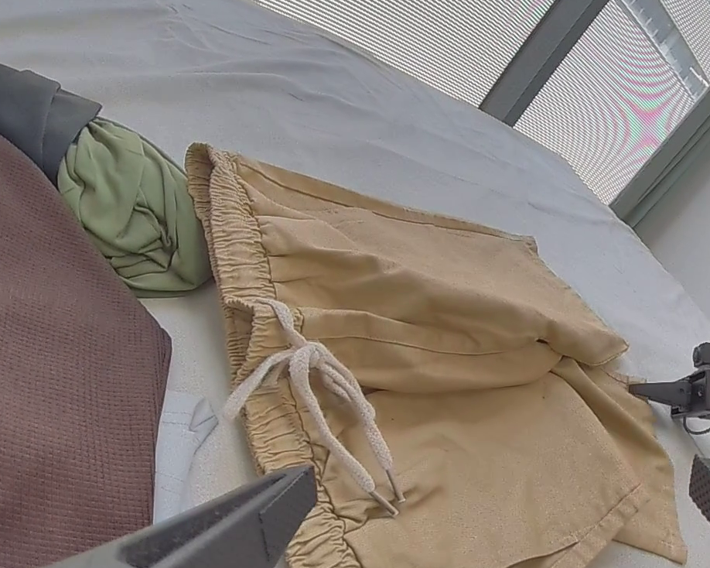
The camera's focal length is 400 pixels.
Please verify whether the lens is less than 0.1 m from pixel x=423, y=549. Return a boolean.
false
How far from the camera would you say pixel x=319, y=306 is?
about 0.245 m
